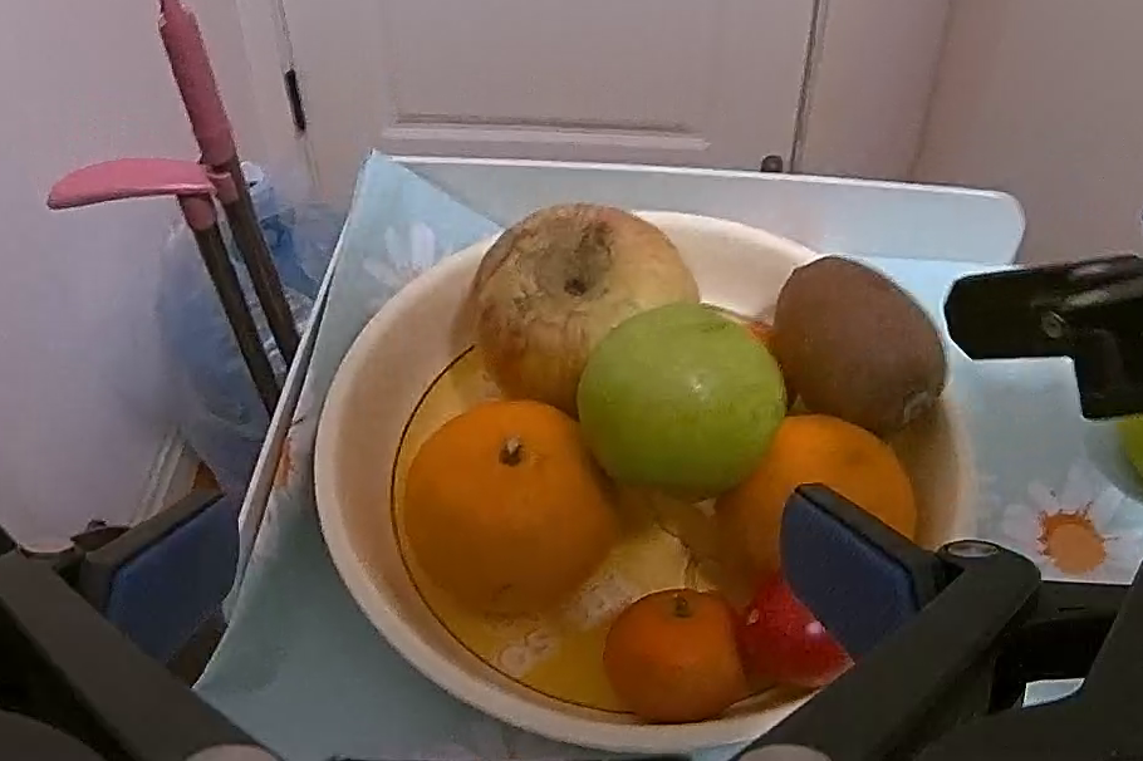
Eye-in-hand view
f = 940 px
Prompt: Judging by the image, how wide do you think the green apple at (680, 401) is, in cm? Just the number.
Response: 5.2

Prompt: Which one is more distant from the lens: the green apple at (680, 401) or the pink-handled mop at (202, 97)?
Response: pink-handled mop

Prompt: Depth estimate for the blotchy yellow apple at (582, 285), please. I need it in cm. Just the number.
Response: 27.5

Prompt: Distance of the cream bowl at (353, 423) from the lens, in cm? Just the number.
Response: 28.5

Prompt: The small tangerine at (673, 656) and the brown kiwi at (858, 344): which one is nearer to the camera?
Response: small tangerine

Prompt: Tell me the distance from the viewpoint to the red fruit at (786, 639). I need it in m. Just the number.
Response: 0.207

